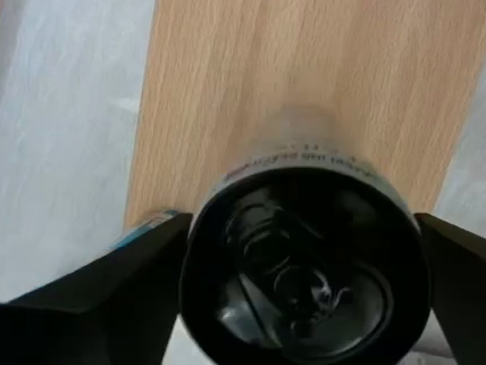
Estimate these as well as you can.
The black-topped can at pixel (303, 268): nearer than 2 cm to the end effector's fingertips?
No.

